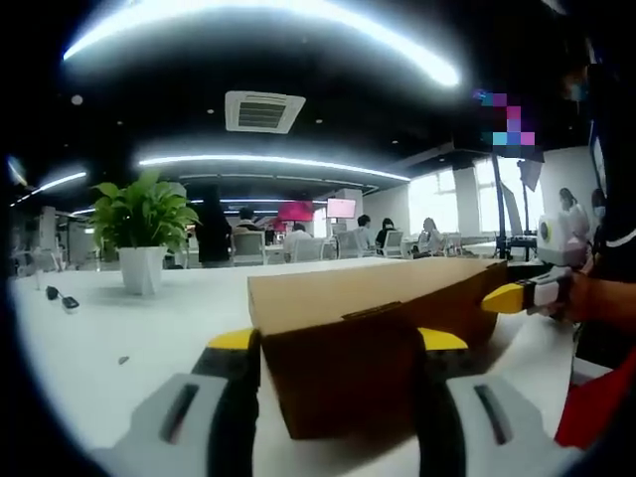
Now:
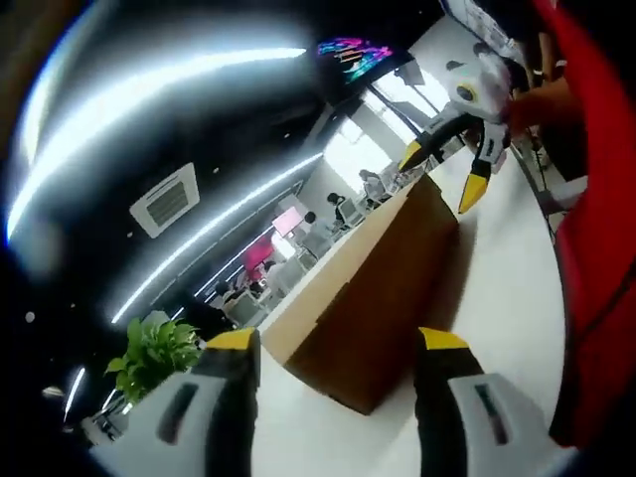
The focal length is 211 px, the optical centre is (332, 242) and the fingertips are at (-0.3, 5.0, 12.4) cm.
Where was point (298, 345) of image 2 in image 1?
[287, 330]
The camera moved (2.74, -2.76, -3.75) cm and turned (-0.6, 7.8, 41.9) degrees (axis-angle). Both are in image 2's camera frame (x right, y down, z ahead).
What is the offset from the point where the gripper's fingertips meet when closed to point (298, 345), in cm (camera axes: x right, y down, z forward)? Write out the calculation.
Same point in image 1: (287, 330)
Lens distortion: too large to triangulate
Estimated depth ≈ 13.3 cm
Right of the camera ≈ -2.4 cm
Down from the camera ≈ 7.2 cm
Offset = (right, down, depth) − fingertips = (-2.4, 7.2, 13.3) − (-0.3, 5.0, 12.4) = (-2.1, 2.2, 0.9) cm
Is that point where the fingertips would close? no
